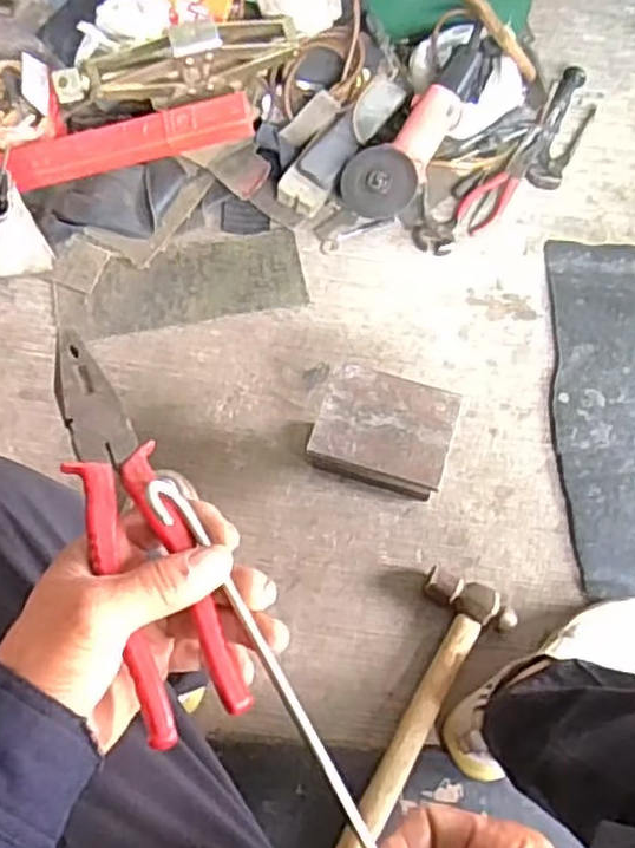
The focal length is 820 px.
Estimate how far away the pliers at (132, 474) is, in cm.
37.4
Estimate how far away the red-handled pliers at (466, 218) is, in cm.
104.8
